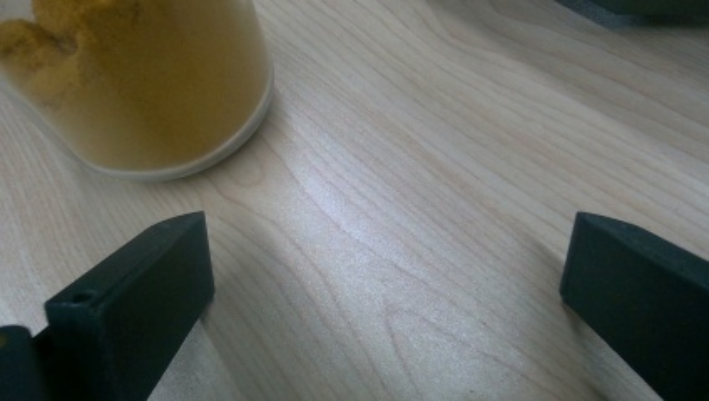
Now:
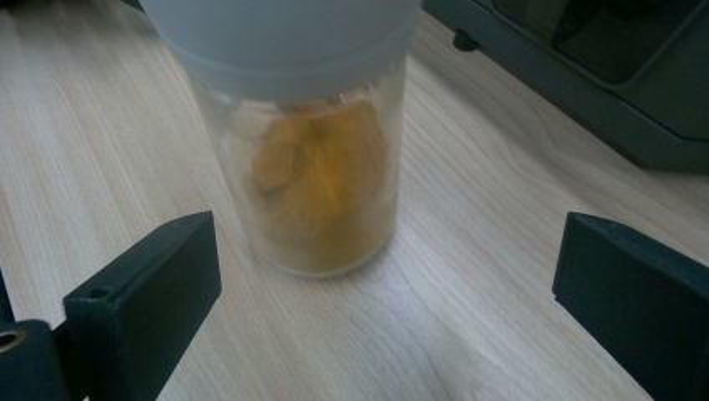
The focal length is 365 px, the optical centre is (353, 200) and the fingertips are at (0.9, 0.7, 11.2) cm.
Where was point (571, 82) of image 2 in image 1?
out of view
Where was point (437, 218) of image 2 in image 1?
[340, 101]
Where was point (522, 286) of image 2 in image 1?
[458, 174]
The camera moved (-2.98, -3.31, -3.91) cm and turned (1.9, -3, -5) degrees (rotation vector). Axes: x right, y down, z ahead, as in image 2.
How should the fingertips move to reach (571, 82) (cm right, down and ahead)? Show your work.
Match in image 1: out of view, so can't triangulate
Depth: about 15.9 cm
Right of the camera = (x - centre x) * depth / focal length = (571 - 353) * 15.9 / 365 = 9.5 cm
Down from the camera = (y - centre y) * depth / focal length = (82 - 200) * 15.9 / 365 = -5.1 cm
Offset = (right, down, depth) - fingertips = (9.5, -5.1, 15.9) - (0.9, 0.7, 11.2) = (8.6, -5.8, 4.7) cm
Would closing now pinch that exact spot? no
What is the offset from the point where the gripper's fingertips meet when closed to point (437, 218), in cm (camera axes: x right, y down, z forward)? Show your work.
Match in image 1: (340, 101)
Lens distortion: small
Corrected for the turn = (340, 101) rotated by (-1.9, 3, 5) degrees = (367, 114)
Shift in y = 114 - 218 = -104 px
Pixels from centre = 114 - 200 = -86 px
Depth = (focal length * move down - pixels from centre * move ahead) / shift = (365 * (-3.31) - (-86) * (-3.91)) / (-104) = (-1208.15 - 336.26) / (-104) = -1544.41 / (-104) = 14.9 cm
Right of the camera = (x - centre x) * depth / focal length = (437 - 353) * 14.9 / 365 = 3.4 cm
Down from the camera = (y - centre y) * depth / focal length = (218 - 200) * 14.9 / 365 = 0.7 cm
Offset = (right, down, depth) - fingertips = (3.4, 0.7, 14.9) - (0.9, 0.7, 11.2) = (2.5, 0.0, 3.7) cm
Would closing now pinch that exact spot? no
